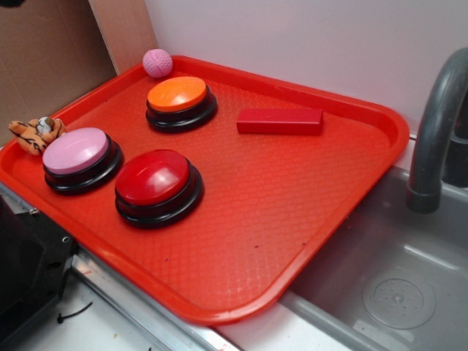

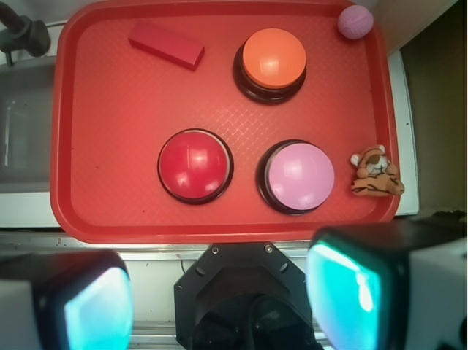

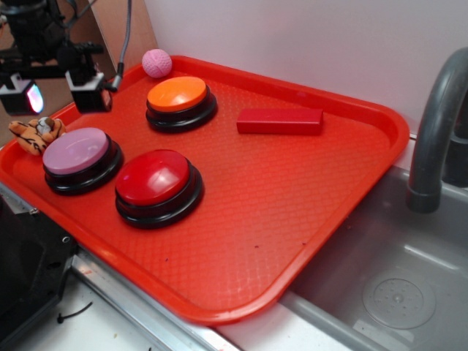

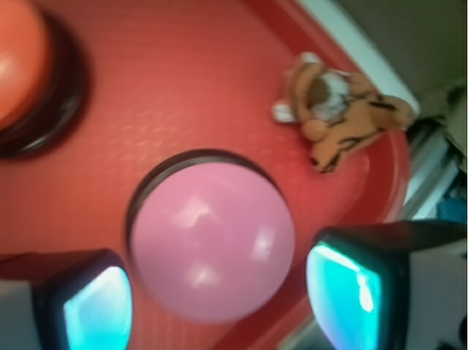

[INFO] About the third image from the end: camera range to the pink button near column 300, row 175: 0.253 metres
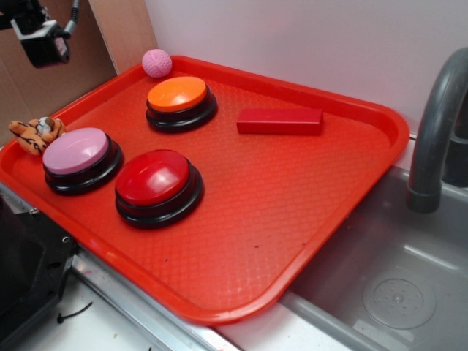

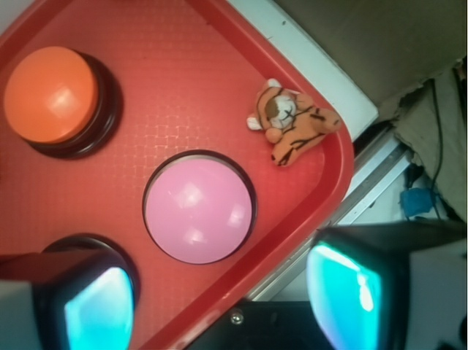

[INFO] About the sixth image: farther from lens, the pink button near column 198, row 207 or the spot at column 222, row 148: The spot at column 222, row 148
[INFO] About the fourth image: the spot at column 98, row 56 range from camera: 0.129 metres
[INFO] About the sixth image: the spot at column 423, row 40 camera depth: 0.139 metres
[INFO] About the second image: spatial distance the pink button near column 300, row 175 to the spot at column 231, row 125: 0.100 metres
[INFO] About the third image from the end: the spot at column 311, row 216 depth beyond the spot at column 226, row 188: 0.042 metres
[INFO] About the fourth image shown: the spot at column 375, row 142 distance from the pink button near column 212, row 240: 0.118 metres
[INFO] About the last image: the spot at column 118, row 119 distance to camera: 0.194 metres
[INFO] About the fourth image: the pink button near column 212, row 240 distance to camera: 0.102 metres
